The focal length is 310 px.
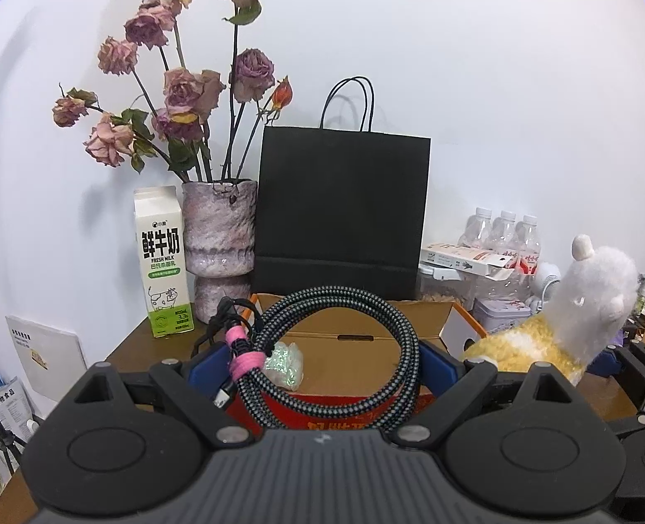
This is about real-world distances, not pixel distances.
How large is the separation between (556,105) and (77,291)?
123.1 cm

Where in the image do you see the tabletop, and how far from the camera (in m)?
(131,344), 0.406 m

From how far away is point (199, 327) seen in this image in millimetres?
486

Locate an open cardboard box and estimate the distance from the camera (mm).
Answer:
[355,344], 470 mm

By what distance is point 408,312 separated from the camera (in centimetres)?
47.5

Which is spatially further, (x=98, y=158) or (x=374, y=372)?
(x=374, y=372)

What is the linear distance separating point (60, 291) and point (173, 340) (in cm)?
49.3

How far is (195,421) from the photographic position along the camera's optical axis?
61 mm

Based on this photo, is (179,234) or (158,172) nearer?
(179,234)

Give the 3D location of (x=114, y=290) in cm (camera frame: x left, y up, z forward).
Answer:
(48.2, -6.4, 59.8)

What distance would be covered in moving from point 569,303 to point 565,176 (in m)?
0.626

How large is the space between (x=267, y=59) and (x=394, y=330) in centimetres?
35.7

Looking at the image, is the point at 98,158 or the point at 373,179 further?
the point at 373,179

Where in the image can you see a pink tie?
(243, 357)

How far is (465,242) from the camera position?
55.7 centimetres

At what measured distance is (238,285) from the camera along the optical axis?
489 mm

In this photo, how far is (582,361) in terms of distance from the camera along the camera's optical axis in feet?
0.397

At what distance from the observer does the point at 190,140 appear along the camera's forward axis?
361 mm

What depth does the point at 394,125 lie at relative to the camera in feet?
1.683

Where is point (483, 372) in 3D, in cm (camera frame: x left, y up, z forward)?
(-5.2, -3.5, 8.5)
